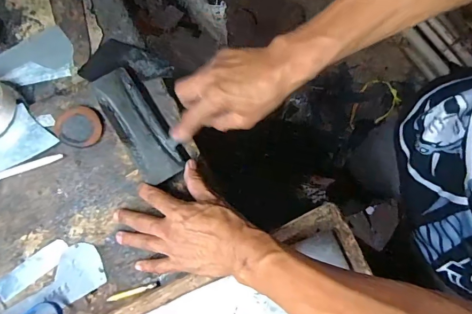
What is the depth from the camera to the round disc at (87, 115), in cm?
46.2
